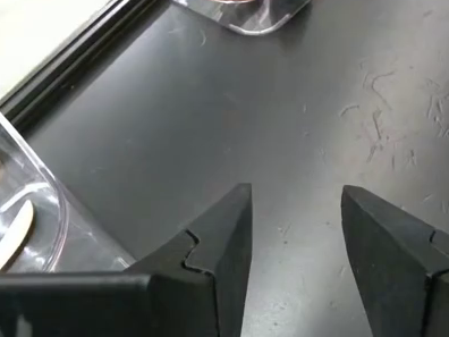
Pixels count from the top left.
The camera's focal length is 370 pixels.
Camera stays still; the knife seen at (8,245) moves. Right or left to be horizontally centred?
Right.
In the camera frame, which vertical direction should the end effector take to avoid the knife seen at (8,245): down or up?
Up.
